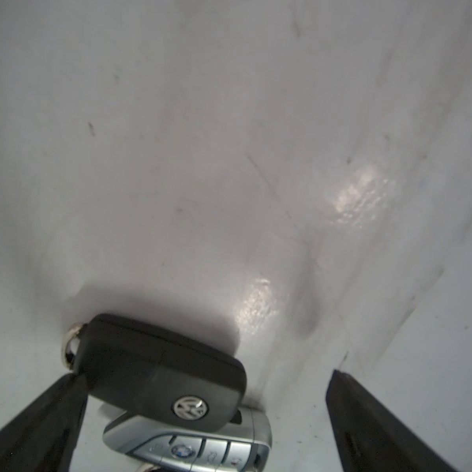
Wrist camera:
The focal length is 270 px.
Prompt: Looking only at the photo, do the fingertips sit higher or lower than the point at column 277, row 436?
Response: Higher.

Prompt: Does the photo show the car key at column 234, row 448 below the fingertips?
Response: Yes.

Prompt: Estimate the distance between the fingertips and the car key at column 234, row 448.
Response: About 43 mm.

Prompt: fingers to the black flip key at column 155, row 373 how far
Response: About 20 mm.

